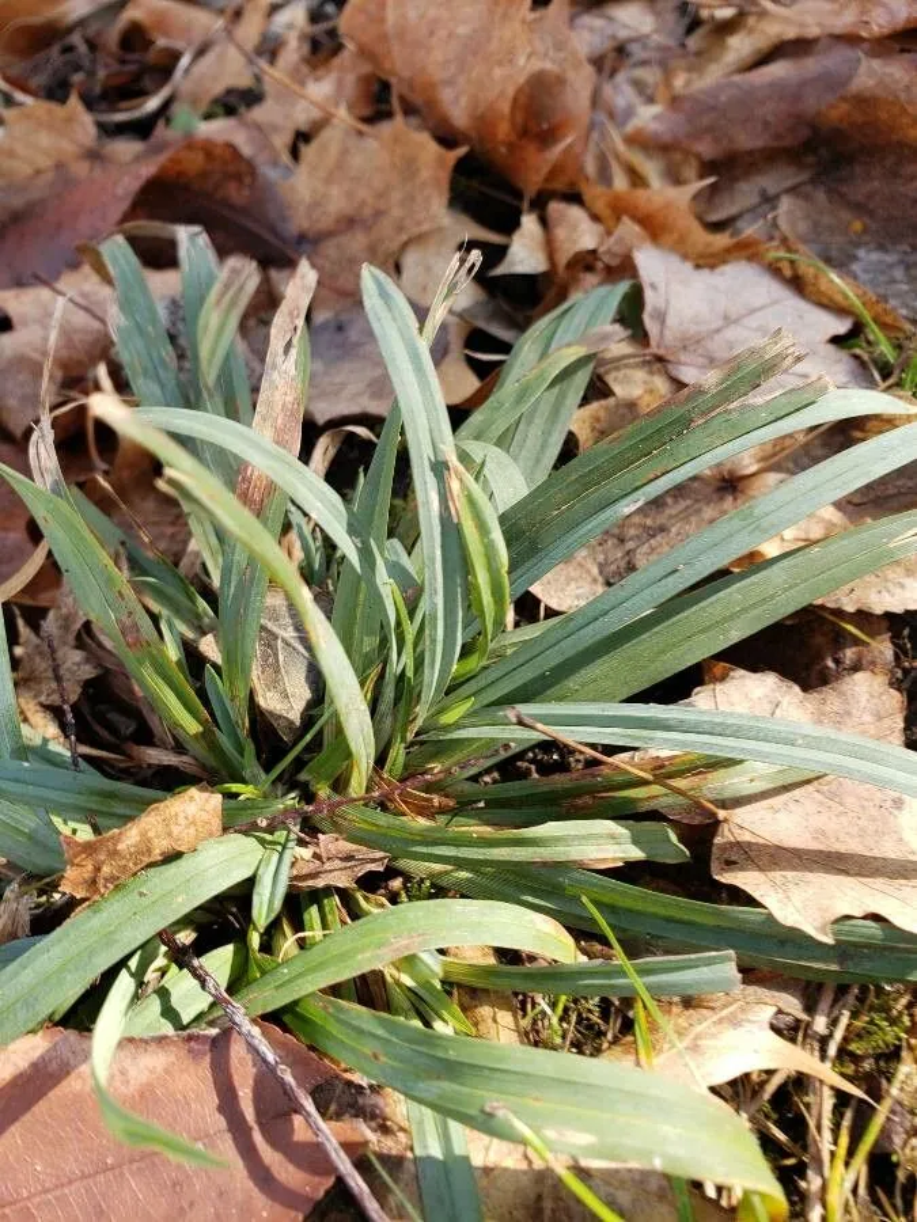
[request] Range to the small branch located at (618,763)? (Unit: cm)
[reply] 34.6 cm
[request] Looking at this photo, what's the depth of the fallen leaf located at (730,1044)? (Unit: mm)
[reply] 333 mm
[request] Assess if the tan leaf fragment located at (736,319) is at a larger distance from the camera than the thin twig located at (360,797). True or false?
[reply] true
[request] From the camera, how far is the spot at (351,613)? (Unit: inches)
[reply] 14.6 in
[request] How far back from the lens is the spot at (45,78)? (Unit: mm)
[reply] 663 mm
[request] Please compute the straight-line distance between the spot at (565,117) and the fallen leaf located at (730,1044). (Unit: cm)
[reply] 34.9 cm
